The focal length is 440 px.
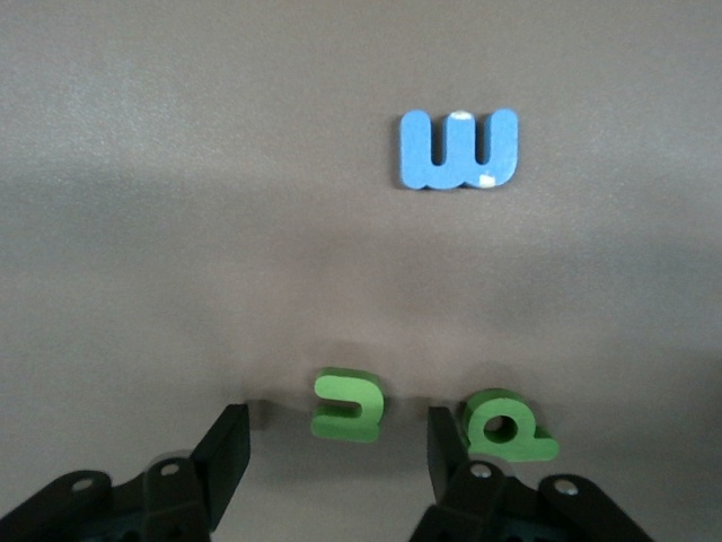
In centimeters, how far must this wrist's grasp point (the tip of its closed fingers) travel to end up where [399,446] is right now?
2.4

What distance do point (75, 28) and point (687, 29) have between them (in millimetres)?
191

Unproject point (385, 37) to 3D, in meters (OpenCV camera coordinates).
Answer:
(0.006, -0.074, 0.136)

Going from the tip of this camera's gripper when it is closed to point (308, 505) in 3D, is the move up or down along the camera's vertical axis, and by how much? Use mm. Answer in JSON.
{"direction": "down", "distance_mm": 23}

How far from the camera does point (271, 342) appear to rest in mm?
152

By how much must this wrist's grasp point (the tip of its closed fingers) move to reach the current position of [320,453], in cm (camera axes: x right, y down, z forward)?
(-0.6, 0.2, -0.5)

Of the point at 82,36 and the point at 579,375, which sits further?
the point at 579,375

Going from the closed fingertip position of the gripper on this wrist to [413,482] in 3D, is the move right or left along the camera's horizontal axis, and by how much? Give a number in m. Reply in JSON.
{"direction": "right", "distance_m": 0.028}

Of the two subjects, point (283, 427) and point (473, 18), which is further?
point (283, 427)

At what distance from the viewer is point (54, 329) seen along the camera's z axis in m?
0.150

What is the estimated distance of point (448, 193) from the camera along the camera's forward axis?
0.144m

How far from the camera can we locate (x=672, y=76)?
0.139m

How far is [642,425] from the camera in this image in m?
0.159

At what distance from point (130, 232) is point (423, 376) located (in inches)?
4.38

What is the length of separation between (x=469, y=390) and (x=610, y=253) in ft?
0.221

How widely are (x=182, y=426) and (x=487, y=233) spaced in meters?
0.127

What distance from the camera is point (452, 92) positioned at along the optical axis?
139 millimetres

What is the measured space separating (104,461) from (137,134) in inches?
4.59

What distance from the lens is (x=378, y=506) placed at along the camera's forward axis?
163 millimetres

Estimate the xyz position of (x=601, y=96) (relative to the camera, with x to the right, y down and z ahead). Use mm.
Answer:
(76, -58, 140)

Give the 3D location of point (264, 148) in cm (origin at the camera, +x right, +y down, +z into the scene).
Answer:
(-3.2, -4.1, 14.1)

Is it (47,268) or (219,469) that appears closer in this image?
(219,469)

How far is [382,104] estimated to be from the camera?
5.48 inches

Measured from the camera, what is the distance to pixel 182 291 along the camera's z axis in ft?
0.486

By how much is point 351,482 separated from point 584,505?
3.45 inches
